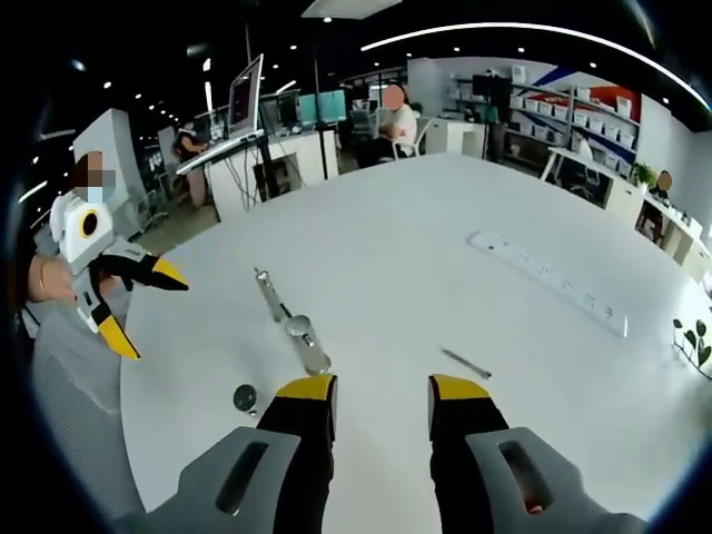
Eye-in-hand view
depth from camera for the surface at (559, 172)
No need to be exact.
The depth is 2.5 m.
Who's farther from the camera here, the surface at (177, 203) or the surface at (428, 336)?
The surface at (177, 203) lies farther out.
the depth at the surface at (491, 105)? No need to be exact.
That's 2.6 m.
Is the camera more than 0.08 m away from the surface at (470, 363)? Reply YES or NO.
YES
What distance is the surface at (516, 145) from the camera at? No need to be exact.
3.7 m from the camera.
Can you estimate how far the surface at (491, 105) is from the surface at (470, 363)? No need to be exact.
The distance is about 4.1 m.
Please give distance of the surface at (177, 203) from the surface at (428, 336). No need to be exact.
Approximately 5.0 m.
